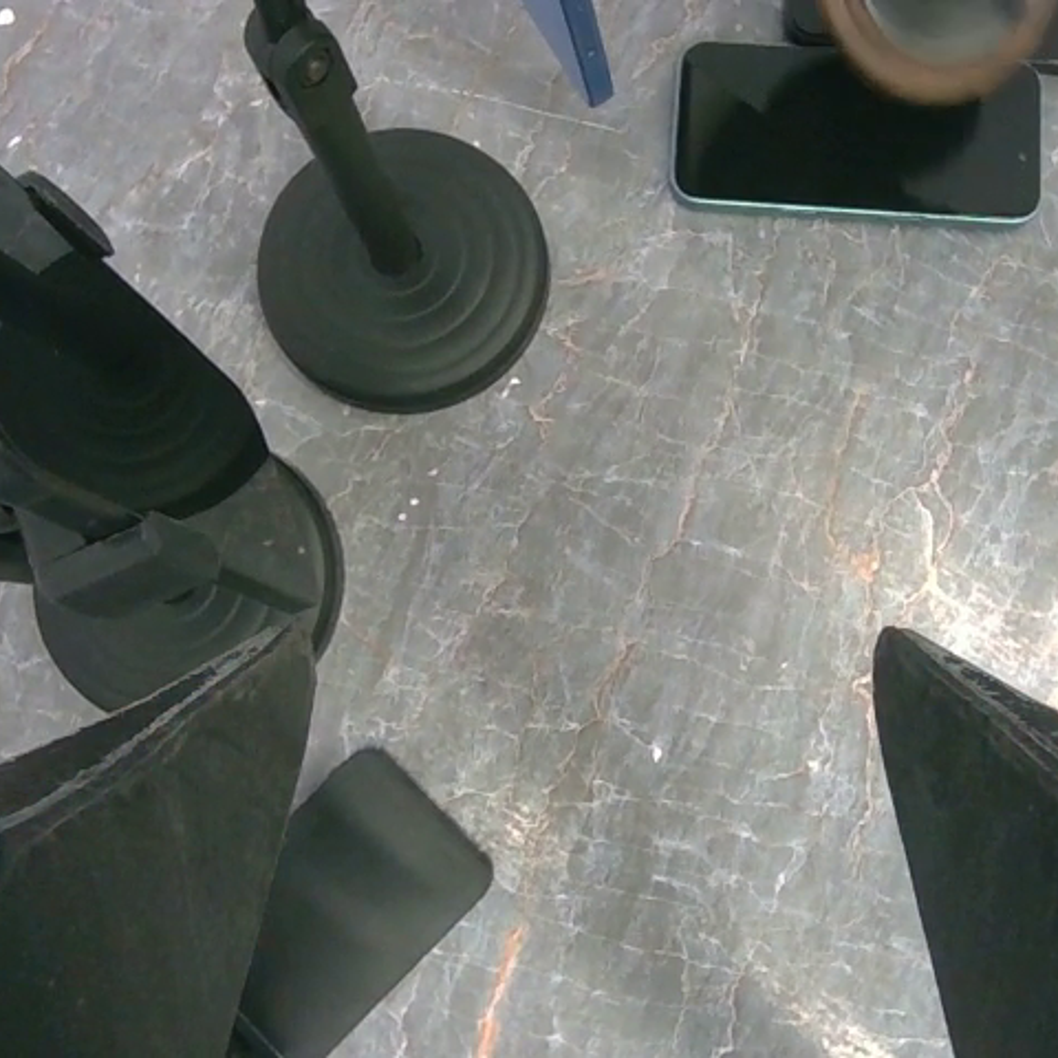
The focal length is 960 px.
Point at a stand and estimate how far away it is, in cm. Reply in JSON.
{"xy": [402, 265], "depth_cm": 35.5}
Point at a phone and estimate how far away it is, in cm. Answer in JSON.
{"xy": [790, 142], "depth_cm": 37.9}
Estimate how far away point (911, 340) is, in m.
0.377
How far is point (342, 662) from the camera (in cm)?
35.9
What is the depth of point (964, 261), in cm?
38.1
